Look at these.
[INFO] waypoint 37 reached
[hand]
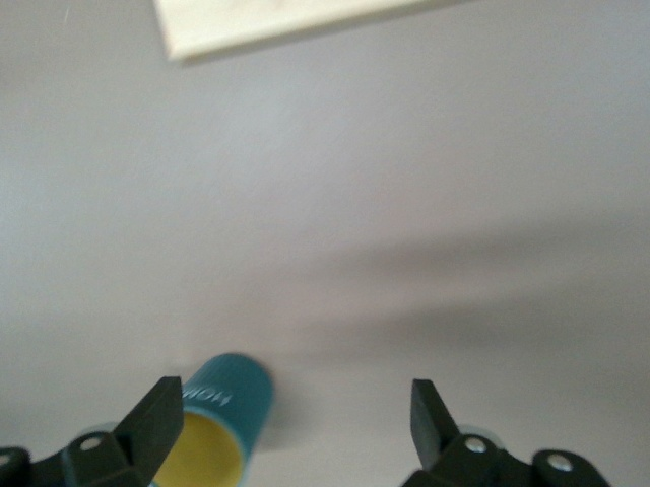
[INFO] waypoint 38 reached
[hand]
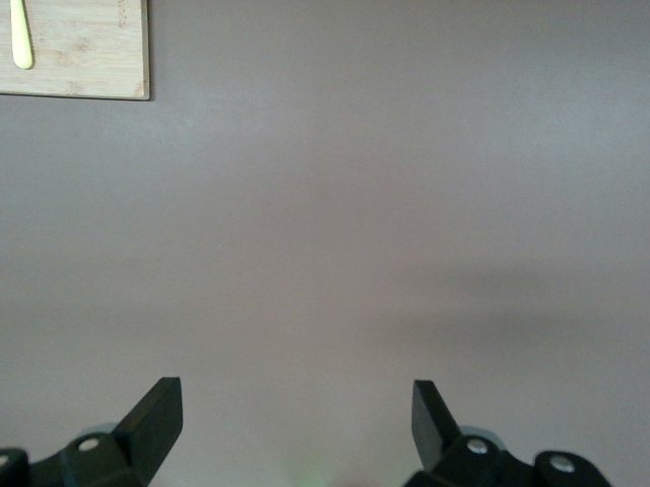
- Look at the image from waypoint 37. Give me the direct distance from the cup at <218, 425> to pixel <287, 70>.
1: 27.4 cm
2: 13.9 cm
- 1
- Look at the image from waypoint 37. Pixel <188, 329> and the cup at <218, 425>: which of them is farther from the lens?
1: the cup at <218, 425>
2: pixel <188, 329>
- 2
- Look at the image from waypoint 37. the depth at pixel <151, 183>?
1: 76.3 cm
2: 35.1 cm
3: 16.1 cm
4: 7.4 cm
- 2
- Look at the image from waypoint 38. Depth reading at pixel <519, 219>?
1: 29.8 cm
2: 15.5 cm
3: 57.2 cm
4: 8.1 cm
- 3
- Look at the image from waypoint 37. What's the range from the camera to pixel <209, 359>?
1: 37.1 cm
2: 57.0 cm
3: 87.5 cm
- 1
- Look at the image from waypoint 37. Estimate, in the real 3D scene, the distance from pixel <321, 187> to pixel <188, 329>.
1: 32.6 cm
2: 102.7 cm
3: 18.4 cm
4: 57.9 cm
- 3
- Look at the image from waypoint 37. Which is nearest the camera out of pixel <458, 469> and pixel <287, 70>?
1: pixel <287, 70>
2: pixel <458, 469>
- 2
